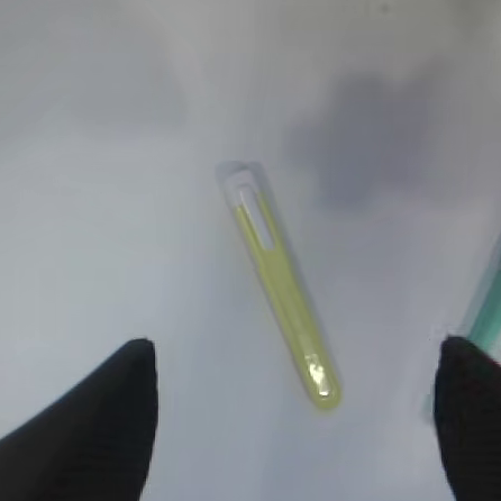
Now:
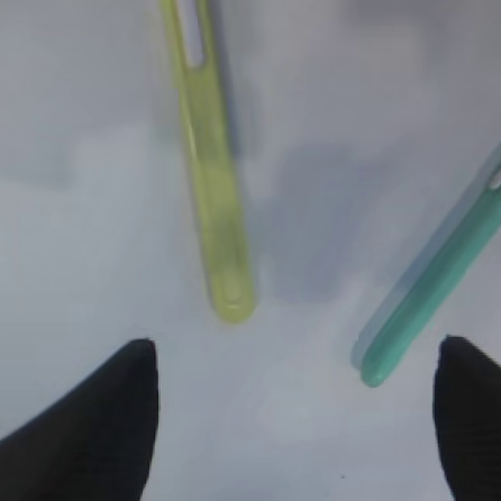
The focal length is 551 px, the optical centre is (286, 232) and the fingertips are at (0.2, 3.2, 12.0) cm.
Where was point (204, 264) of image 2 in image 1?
[297, 370]
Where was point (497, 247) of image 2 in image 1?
out of view
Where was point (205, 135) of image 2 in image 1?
[281, 287]
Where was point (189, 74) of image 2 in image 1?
[265, 255]
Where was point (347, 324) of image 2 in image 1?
[416, 390]
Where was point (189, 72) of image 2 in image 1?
[265, 253]
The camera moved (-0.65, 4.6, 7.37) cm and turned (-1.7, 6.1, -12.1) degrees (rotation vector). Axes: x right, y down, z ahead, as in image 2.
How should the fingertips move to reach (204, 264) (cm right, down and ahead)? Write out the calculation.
In image 1: (297, 370)
Lens distortion: small
Without the rotation = (297, 370) rotated by (1.7, -6.1, 12.1) degrees = (211, 347)
Parallax in y = 347 - 264 = 83 px
Pixels from centre = 347 - 232 = 115 px
Depth = (focal length * move down - pixels from centre * move ahead) / parallax = (551 * 4.6 - 115 * 7.37) / 83 = (2534.6 - 847.55) / 83 = 1687.05 / 83 = 20.3 cm
Right of the camera = (x - centre x) * depth / focal length = (204 - 286) * 20.3 / 551 = -3.0 cm
Down from the camera = (y - centre y) * depth / focal length = (264 - 232) * 20.3 / 551 = 1.2 cm
From the fingertips = (right, down, depth) - fingertips = (-3.0, 1.2, 20.3) - (0.2, 3.2, 12.0) = (-3.2, -2.0, 8.3) cm
Is that point where the fingertips would close? no
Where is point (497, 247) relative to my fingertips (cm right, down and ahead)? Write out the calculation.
In image 1: out of view, so can't triangulate
Depth by eye ≈ 23.2 cm
Right of the camera = (x - centre x) * depth / focal length = (497 - 286) * 23.2 / 551 = 8.9 cm
Down from the camera = (y - centre y) * depth / focal length = (247 - 232) * 23.2 / 551 = 0.6 cm
From the fingertips = (right, down, depth) - fingertips = (8.9, 0.6, 23.2) - (0.2, 3.2, 12.0) = (8.7, -2.6, 11.2) cm
Is that point where the fingertips would close? no
